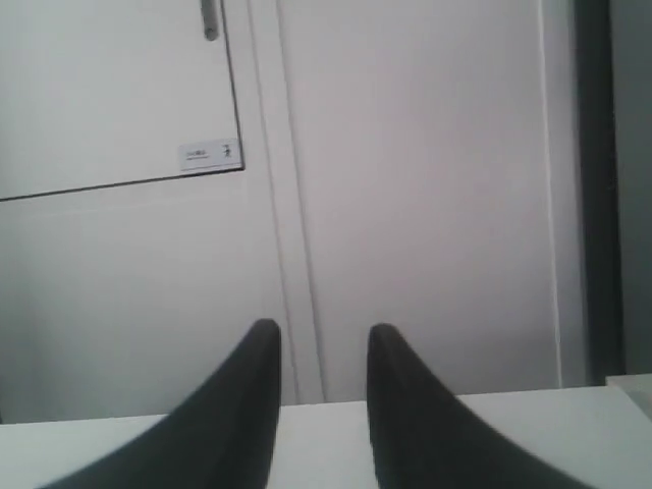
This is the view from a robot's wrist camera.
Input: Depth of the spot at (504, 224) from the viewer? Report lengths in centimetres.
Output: about 107.3cm
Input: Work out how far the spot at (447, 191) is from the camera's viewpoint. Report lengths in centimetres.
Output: about 107.6cm
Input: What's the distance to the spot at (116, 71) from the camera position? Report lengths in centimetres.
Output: about 113.2cm
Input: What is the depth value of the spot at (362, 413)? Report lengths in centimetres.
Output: about 72.3cm
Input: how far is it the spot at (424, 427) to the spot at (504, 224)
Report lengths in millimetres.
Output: about 1067mm
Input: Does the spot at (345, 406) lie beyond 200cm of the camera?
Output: no
